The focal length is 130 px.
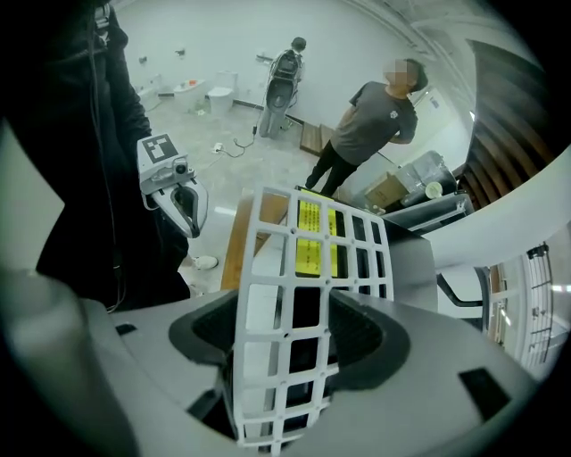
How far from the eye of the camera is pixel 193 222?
0.626 ft

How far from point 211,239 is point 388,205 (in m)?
2.358

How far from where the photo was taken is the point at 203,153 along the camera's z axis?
5.418ft

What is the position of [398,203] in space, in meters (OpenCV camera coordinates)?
(1.677, -0.342, 1.630)

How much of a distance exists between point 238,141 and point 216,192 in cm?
104.4

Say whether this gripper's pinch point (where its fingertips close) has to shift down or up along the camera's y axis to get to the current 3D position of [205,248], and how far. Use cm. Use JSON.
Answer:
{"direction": "down", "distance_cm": 16.6}

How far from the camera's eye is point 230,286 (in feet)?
1.687

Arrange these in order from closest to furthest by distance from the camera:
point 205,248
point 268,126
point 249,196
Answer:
point 249,196, point 205,248, point 268,126

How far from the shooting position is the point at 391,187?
4.876 ft

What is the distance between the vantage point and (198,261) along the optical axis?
3.596ft

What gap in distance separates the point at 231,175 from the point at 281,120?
127.1cm

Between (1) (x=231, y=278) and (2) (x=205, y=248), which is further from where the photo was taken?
(2) (x=205, y=248)

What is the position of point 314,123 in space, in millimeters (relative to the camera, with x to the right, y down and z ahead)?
(663, -2306, 2536)

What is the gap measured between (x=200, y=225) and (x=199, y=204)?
0.124 feet

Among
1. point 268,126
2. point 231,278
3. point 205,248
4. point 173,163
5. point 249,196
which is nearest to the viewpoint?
point 173,163

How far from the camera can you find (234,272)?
53.4cm

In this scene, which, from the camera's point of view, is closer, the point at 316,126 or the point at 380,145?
the point at 380,145

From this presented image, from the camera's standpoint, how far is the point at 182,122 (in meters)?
1.779

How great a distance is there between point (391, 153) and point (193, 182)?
430.9 centimetres

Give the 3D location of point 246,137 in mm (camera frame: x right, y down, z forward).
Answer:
(-635, -1492, 1971)

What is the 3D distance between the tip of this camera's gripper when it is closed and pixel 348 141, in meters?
1.244

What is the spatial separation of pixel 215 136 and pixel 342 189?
2192 millimetres

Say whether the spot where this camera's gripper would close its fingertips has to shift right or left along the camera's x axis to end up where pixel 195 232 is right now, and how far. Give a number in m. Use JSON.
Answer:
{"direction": "left", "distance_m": 0.130}

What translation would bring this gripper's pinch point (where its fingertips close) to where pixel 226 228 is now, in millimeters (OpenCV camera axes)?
(-624, -43, 1279)

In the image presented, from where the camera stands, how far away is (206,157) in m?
1.637

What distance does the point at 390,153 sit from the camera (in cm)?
275.9

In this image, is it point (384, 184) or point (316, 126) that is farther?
point (316, 126)
